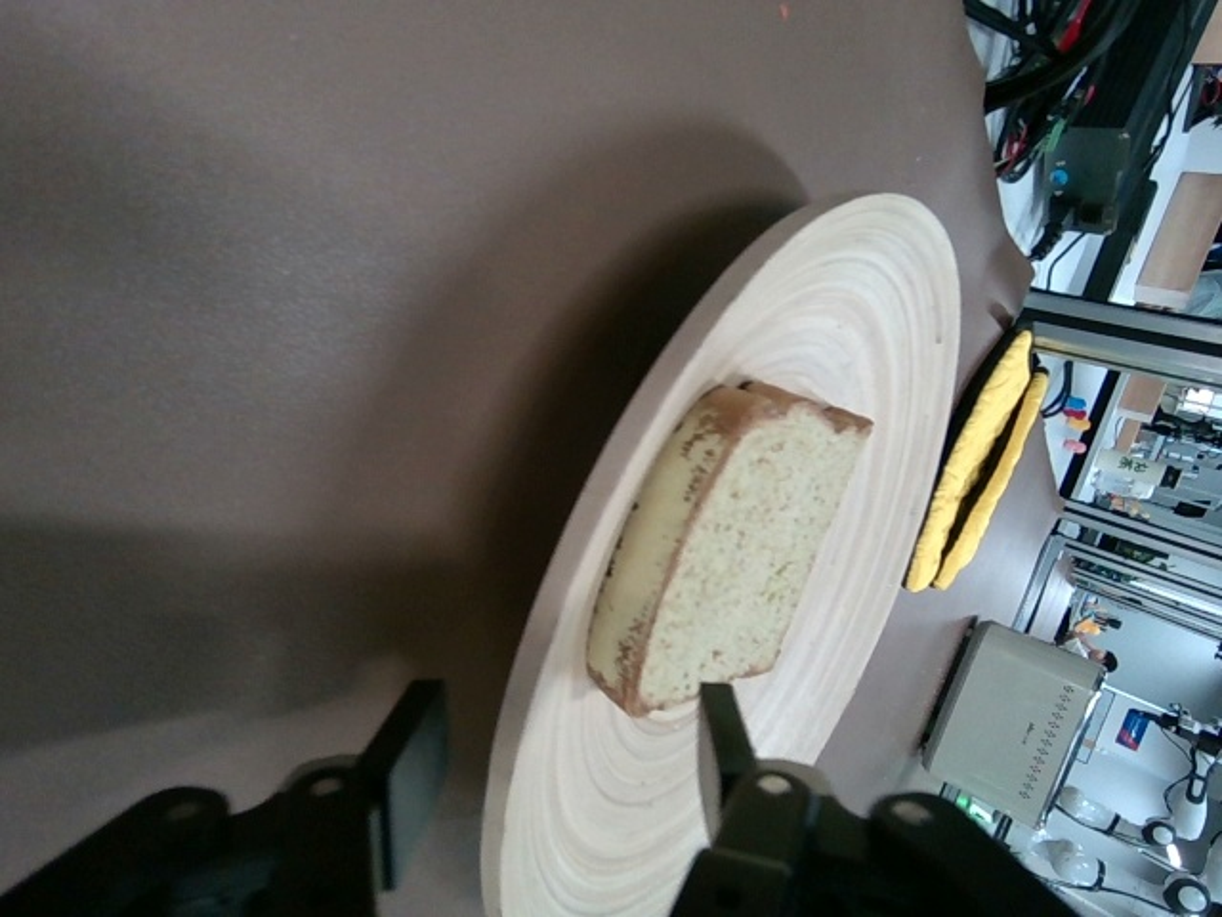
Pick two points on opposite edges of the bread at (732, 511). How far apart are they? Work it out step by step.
Actual span: about 10.7 cm
Endpoints: (650, 712), (782, 392)
Apparent span = sqrt((782 - 650)^2 + (712 - 392)^2) = 346 px
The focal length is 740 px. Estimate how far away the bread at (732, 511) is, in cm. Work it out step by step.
Distance from the camera = focal length * actual span / apparent span = 740 * 10.7 / 346 = 22.9 cm
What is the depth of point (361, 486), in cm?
16.2
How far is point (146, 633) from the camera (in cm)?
13.5
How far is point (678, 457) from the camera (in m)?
0.204
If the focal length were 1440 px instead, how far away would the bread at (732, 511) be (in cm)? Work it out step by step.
Distance from the camera = focal length * actual span / apparent span = 1440 * 10.7 / 346 = 44.5 cm
